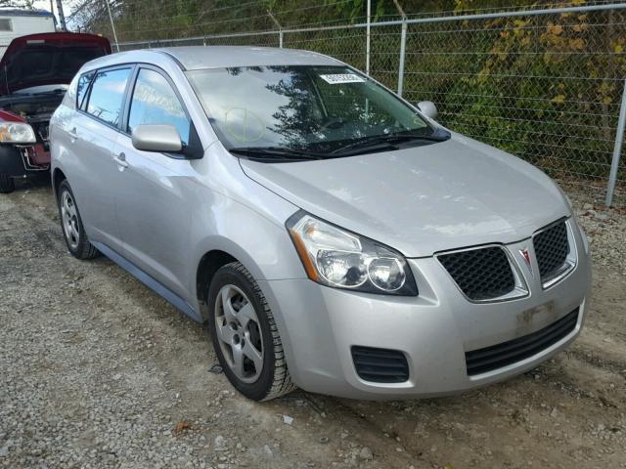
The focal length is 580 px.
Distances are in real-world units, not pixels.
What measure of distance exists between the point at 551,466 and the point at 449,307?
2.88ft

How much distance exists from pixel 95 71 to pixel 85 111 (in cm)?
35

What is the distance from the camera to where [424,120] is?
4.03 metres

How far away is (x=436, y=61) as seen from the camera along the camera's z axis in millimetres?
7648

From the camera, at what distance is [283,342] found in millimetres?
2631

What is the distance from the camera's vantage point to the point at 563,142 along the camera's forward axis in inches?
274

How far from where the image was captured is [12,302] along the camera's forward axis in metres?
4.38

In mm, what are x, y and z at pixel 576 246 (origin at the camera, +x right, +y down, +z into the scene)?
(1326, 62, 2916)

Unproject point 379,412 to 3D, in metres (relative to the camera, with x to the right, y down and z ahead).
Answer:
(0.34, 0.91, 2.94)

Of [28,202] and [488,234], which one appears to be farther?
[28,202]

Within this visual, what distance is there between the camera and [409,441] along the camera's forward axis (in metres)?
2.72

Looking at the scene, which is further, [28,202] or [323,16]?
[323,16]

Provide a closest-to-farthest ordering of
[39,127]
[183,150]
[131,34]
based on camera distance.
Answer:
[183,150]
[39,127]
[131,34]

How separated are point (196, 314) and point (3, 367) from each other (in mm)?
1211

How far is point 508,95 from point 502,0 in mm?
1689

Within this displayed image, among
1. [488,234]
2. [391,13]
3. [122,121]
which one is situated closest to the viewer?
[488,234]

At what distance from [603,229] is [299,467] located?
4.28 m

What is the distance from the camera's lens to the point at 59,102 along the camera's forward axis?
26.2 ft

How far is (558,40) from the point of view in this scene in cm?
664

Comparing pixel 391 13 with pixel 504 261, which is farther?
pixel 391 13

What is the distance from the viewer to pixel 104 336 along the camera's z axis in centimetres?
383

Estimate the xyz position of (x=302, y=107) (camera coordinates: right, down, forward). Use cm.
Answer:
(-6, -78, 358)

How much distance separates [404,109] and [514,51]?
12.3 feet
